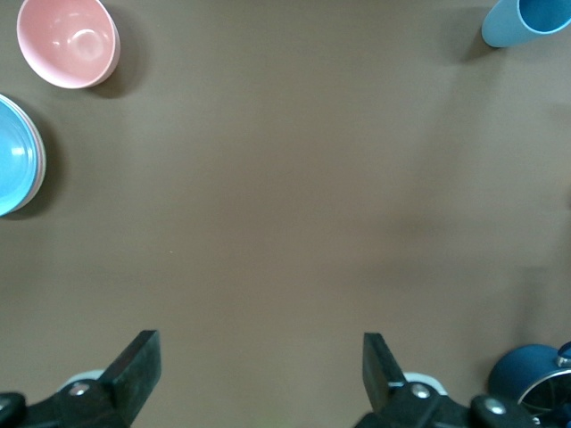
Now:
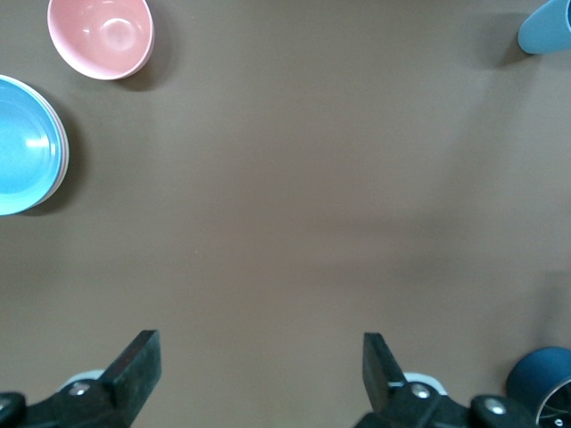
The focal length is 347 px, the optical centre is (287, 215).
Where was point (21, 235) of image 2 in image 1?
[6, 239]
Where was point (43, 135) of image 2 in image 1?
[21, 143]
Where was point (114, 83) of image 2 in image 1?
[86, 91]
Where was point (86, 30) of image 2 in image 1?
[57, 42]
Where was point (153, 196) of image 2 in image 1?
[127, 199]
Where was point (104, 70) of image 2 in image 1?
[75, 80]
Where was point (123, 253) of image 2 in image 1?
[101, 255]
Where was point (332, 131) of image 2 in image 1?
[298, 131]
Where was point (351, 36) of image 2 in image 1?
[312, 36]
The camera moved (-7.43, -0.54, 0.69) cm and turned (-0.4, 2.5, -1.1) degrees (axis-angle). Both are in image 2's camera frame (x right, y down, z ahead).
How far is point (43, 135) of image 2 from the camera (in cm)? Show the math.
Match in image 1: (21, 143)
Lens distortion: small
Without the rotation = (21, 143) rotated by (0.4, -2.5, 1.1) degrees = (-3, 132)
Disparity in x = -3 - 43 = -46 px
Pixels from centre = -3 - 287 = -290 px
Depth = (focal length × move right - pixels from centre × move ahead) / disparity = (347 × (-7.43) - (-290) × 0.69) / (-46) = (-2578.21 - (-200.1)) / (-46) = -2378.11 / (-46) = 51.7 cm
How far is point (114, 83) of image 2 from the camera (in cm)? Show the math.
Match in image 1: (86, 91)
Lens distortion: small
Without the rotation = (86, 91) rotated by (0.4, -2.5, 1.1) degrees = (67, 81)
Disparity in x = 67 - 114 = -47 px
Pixels from centre = 67 - 287 = -220 px
Depth = (focal length × move right - pixels from centre × move ahead) / disparity = (347 × (-7.43) - (-220) × 0.69) / (-47) = (-2578.21 - (-151.8)) / (-47) = -2426.41 / (-47) = 51.6 cm
